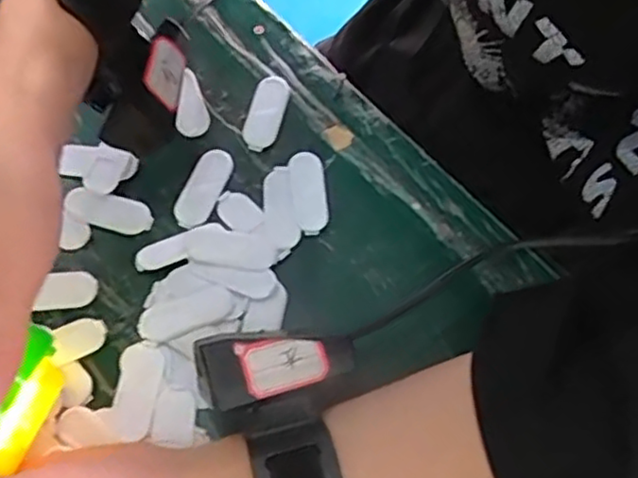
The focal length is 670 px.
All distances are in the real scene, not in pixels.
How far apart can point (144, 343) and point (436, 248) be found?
16.7 centimetres

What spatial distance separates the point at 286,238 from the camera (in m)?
0.368

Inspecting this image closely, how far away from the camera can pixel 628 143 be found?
0.362 meters

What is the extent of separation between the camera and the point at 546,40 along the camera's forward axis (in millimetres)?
329

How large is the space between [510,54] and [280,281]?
0.573ft

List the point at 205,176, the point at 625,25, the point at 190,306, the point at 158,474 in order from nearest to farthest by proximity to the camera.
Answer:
1. the point at 158,474
2. the point at 625,25
3. the point at 190,306
4. the point at 205,176

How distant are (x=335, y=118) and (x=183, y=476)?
0.225 metres

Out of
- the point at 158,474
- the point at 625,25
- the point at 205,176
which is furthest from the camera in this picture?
the point at 205,176

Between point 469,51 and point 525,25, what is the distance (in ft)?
0.261

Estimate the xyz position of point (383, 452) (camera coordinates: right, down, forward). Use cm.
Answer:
(2.8, 9.2, 29.0)

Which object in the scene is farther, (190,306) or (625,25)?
(190,306)

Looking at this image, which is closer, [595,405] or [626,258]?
[595,405]

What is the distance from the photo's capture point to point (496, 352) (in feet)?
1.058

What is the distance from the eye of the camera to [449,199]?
0.390m

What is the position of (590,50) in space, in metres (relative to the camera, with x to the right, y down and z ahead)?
(0.127, -0.088, 0.318)

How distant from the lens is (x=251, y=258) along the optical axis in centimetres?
35.9

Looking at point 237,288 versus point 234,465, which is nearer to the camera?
point 234,465

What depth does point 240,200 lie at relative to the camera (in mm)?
379

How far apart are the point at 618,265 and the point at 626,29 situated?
0.352 feet

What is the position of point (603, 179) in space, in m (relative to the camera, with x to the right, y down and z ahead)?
(0.157, -0.033, 0.375)

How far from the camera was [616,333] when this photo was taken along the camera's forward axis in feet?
0.947

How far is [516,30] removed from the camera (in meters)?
0.339

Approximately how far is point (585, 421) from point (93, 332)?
0.236 m
